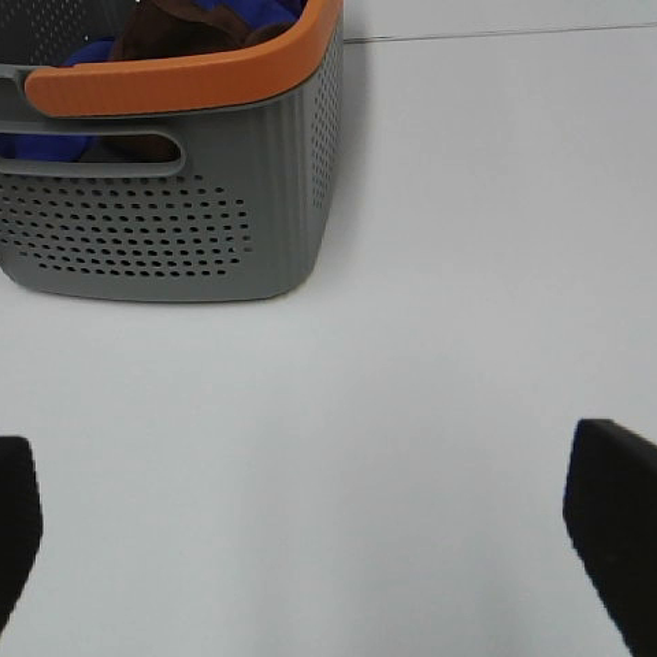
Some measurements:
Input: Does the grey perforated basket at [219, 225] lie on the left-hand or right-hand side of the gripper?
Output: left
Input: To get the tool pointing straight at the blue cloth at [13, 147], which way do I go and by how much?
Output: left 195 mm; up 2 mm
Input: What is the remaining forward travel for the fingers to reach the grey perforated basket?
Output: 302 mm
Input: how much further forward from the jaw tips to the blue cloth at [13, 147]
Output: 388 mm
